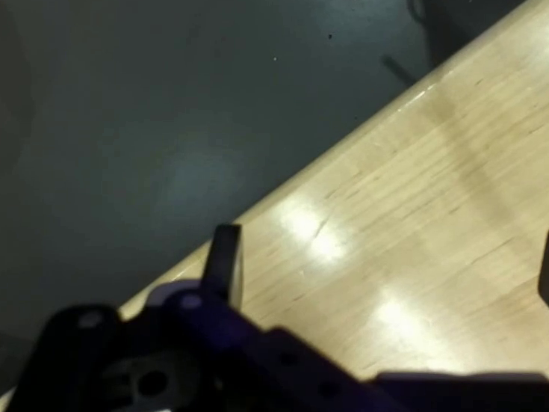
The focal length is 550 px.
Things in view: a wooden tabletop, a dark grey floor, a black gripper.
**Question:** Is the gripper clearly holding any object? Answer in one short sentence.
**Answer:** No, there is no object clearly held by the gripper.

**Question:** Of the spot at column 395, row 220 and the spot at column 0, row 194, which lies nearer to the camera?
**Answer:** the spot at column 395, row 220

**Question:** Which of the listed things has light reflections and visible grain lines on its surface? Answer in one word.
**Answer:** Tabletop

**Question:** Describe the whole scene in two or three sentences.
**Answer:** A glossy, pale wooden tabletop fills the right side of the view, with its edge running diagonally across the photo. Beyond the edge is a dark grey floor, with dark shapes near the top. Dark gripper parts can be seen along the bottom, and bright light reflects off the wood.

